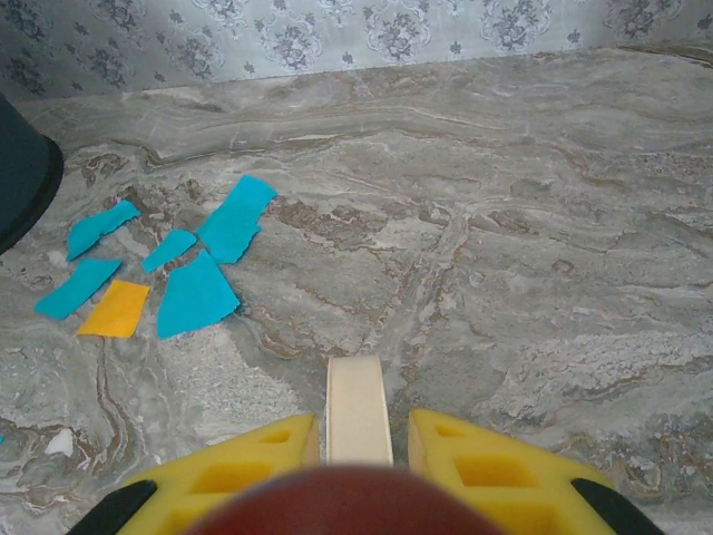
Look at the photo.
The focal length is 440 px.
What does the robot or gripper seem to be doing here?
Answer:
It seems to be tidying up a surface, with a pale object held between its yellow jaws.
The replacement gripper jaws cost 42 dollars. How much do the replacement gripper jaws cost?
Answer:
The replacement gripper jaws cost 42 dollars.
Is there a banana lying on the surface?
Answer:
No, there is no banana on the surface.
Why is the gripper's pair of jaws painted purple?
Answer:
They're yellow, not purple.
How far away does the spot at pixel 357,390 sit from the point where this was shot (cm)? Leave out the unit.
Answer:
16.8
